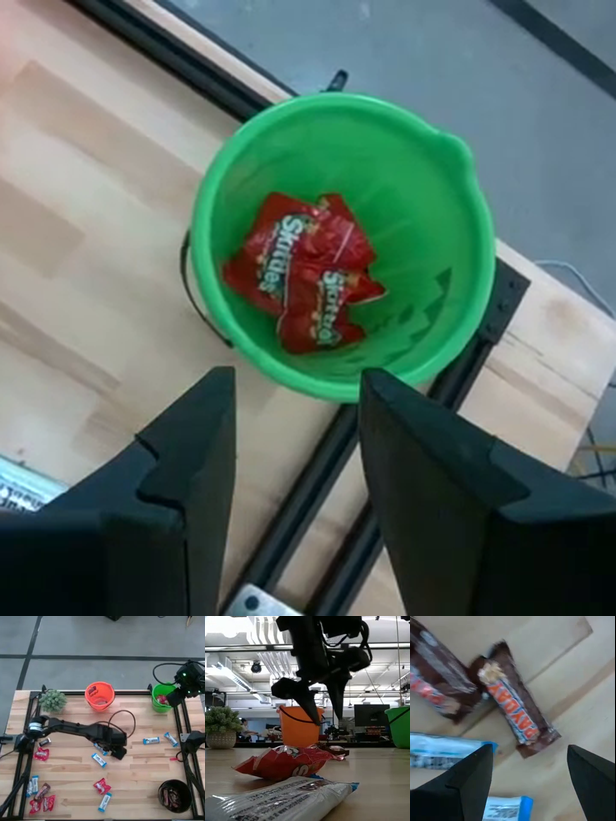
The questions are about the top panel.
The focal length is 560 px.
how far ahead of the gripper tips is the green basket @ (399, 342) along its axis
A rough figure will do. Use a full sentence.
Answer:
The forward distance from the fingertips along the approach axis to the green basket @ (399, 342) is 21 cm.
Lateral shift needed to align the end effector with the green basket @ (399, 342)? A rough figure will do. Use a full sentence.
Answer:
The side offset from the fingertips to the green basket @ (399, 342) works out to 8 cm to the right.
